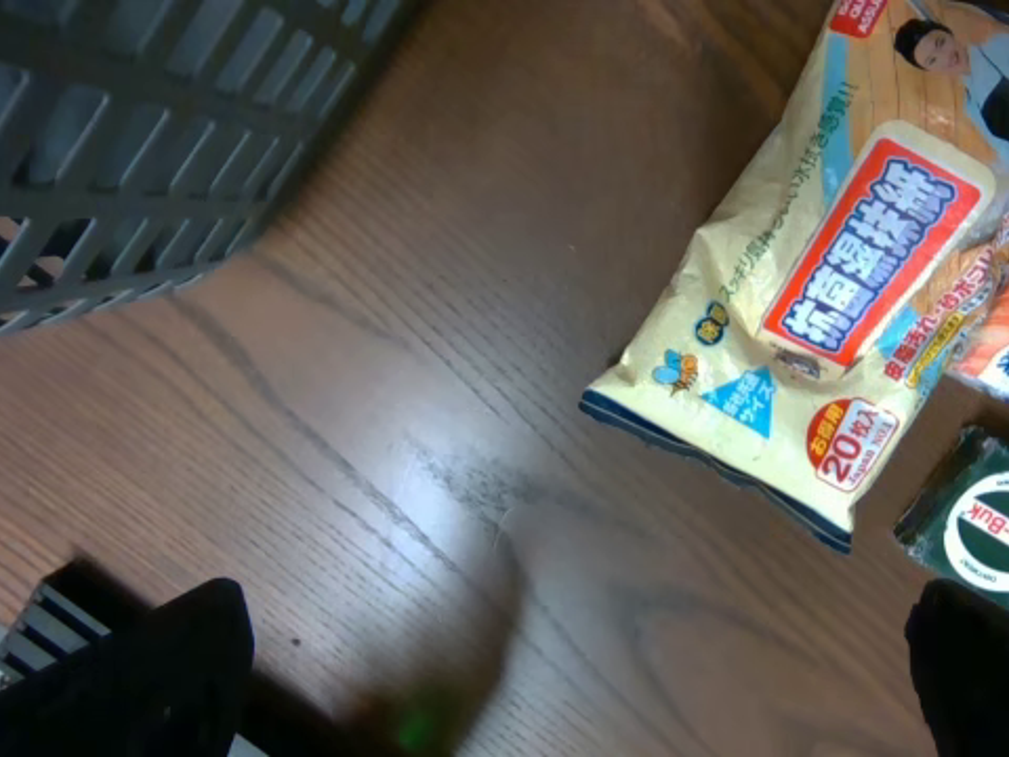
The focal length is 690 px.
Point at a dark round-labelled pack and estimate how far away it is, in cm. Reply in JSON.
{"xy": [1003, 526], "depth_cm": 28.8}
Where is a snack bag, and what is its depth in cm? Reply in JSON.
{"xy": [942, 127], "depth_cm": 23.9}
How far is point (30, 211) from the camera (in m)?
0.162
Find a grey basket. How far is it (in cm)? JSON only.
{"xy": [116, 123], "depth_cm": 16.7}
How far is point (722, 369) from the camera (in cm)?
27.5
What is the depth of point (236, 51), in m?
0.188
